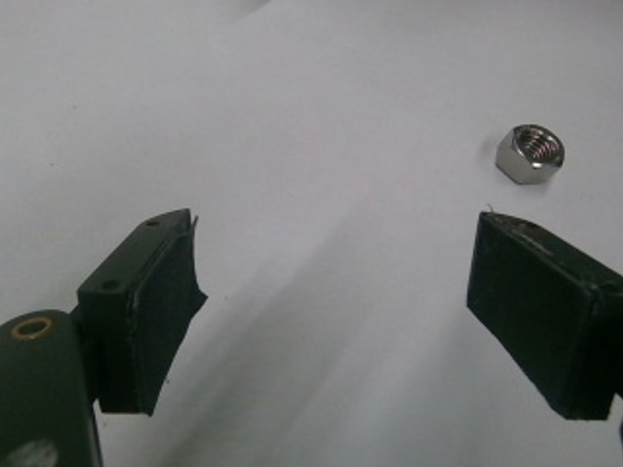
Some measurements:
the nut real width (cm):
2.2
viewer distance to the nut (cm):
16.1
